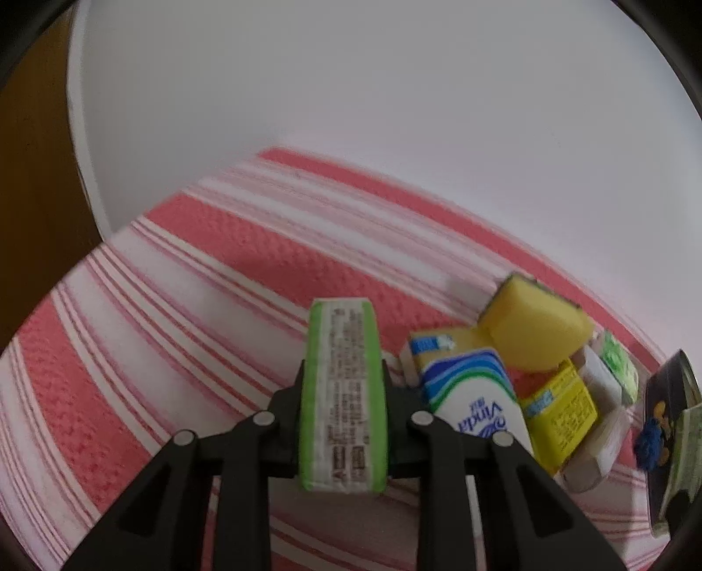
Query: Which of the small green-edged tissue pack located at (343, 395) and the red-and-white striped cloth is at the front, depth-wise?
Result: small green-edged tissue pack
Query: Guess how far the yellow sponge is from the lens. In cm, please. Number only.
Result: 13.2
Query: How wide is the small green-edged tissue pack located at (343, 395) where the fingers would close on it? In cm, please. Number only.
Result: 2.7
